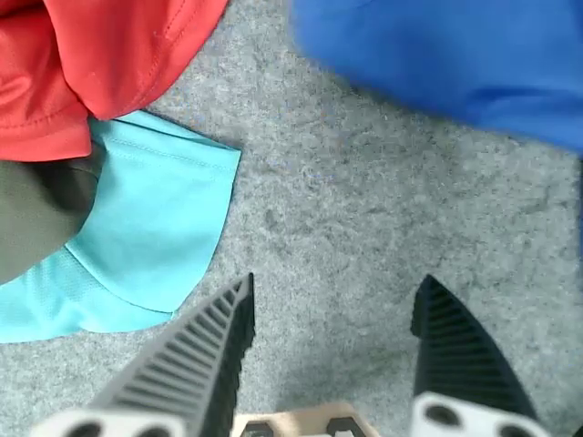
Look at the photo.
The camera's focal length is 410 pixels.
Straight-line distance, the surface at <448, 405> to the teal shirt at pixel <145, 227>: 7.2 inches.
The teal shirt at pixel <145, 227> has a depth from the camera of 8.7 inches.
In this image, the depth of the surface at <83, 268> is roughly 8.4 inches.
